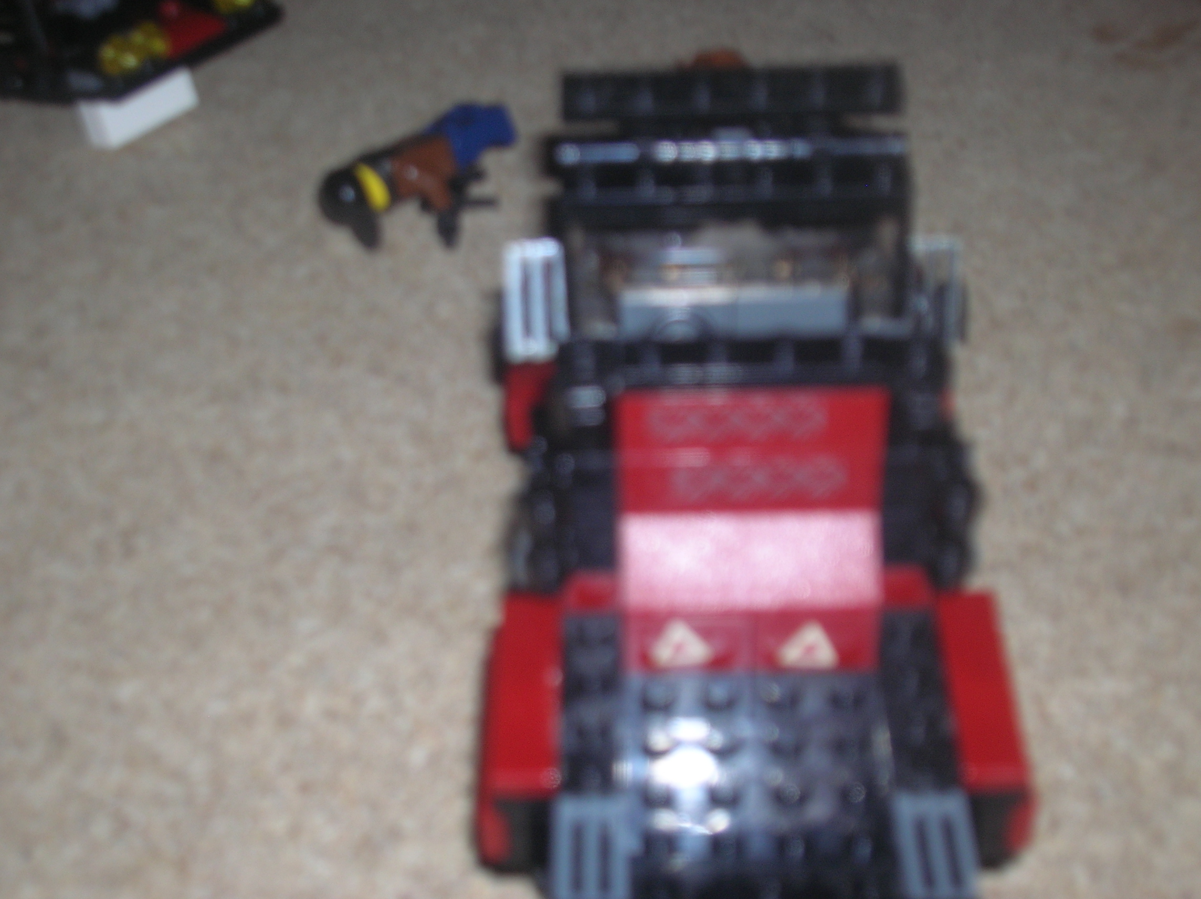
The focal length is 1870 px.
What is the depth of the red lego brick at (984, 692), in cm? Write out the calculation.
Endpoints: (966, 592), (998, 791)
True size ≈ 2.5 cm
Apparent size = √((998 − 966)² + (791 − 592)²) = 202 px
Depth = focal length × true size ÷ apparent size = 1870 × 2.5 ÷ 202 = 23.1 cm
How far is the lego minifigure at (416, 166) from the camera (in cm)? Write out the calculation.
Endpoints: (324, 214), (509, 116)
True size ≈ 4.1 cm
Apparent size = √((509 − 324)² + (214 − 116)²) = 209 px
Depth = focal length × true size ÷ apparent size = 1870 × 4.1 ÷ 209 = 36.7 cm
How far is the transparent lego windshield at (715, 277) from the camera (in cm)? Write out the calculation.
Endpoints: (568, 284), (908, 275)
True size ≈ 4.5 cm
Apparent size = √((908 − 568)² + (284 − 275)²) = 340 px
Depth = focal length × true size ÷ apparent size = 1870 × 4.5 ÷ 340 = 24.8 cm
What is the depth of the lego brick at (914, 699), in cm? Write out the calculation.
Endpoints: (901, 610), (927, 789)
True size ≈ 2.3 cm
Apparent size = √((927 − 901)² + (789 − 610)²) = 181 px
Depth = focal length × true size ÷ apparent size = 1870 × 2.3 ÷ 181 = 23.8 cm
